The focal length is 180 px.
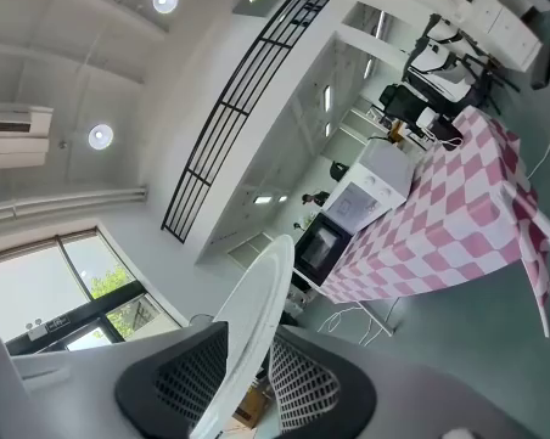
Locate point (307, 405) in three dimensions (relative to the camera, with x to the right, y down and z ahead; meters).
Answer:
(0.018, 0.085, 0.060)

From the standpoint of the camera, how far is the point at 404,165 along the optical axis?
2.420 ft

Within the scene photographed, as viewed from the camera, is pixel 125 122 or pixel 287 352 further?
pixel 125 122

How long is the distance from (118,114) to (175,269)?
365.9 cm

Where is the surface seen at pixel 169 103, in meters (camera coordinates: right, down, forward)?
(-2.121, -2.510, 3.202)

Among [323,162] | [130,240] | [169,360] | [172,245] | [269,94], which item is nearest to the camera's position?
[169,360]

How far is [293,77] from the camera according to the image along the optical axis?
2.617 meters

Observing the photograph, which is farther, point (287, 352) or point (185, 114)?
point (185, 114)

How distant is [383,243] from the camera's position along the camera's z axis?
0.655 m

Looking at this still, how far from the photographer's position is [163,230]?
4.286m

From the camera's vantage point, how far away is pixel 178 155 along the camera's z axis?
140.84 inches

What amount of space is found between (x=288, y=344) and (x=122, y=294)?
13.129ft

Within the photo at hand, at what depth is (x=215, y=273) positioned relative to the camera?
4.150 meters

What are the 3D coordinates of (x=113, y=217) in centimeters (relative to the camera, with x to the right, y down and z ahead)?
(-395.0, -16.7, 353.9)

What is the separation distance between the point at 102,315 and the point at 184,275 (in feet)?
5.993

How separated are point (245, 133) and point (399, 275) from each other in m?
3.159

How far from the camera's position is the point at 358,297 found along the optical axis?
938mm

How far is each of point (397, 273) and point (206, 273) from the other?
13.446ft

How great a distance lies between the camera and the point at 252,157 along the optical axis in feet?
10.397

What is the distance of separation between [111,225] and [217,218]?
2.644m

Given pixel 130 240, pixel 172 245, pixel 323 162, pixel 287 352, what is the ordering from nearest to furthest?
pixel 287 352
pixel 130 240
pixel 172 245
pixel 323 162

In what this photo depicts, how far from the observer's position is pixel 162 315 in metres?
2.962

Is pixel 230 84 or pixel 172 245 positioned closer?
pixel 230 84
